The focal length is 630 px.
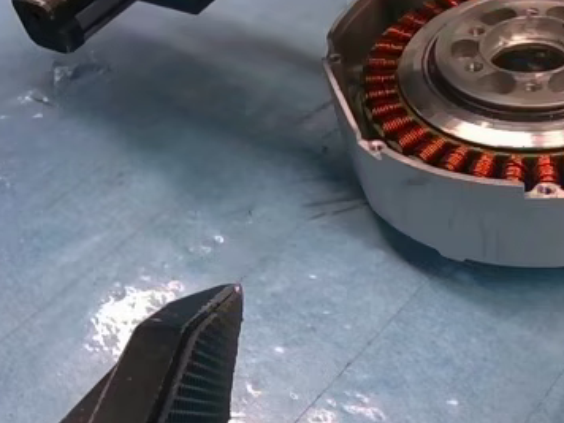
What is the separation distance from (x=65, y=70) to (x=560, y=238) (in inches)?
7.52

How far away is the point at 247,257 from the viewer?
159 mm

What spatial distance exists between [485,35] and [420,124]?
0.094 ft

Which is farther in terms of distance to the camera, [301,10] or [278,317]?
[301,10]

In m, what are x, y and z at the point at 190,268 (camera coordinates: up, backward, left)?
(-0.015, -0.161, 0.023)

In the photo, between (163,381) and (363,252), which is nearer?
(163,381)

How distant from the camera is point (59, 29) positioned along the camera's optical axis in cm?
13.5

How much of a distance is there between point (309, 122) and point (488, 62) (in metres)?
0.064

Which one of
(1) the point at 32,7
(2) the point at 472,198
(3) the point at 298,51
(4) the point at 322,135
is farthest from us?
(3) the point at 298,51

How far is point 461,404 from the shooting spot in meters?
0.119

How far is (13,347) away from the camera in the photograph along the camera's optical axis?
0.516 feet

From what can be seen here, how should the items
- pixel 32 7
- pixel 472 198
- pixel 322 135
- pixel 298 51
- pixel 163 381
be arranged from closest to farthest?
1. pixel 163 381
2. pixel 472 198
3. pixel 32 7
4. pixel 322 135
5. pixel 298 51

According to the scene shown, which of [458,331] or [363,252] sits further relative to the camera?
[363,252]

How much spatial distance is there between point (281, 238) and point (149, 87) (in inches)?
3.54

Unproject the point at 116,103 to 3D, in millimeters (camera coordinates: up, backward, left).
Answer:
(36, -219, 55)

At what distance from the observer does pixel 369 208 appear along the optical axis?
0.159 metres

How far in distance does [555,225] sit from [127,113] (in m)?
0.147

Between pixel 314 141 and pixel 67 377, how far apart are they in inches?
3.53

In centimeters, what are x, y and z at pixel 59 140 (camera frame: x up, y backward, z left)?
(2.3, -21.3, 7.2)

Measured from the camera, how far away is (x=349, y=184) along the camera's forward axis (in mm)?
167

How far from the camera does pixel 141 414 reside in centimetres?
6.8

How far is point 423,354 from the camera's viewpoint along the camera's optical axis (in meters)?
0.128

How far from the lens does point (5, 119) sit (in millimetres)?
229
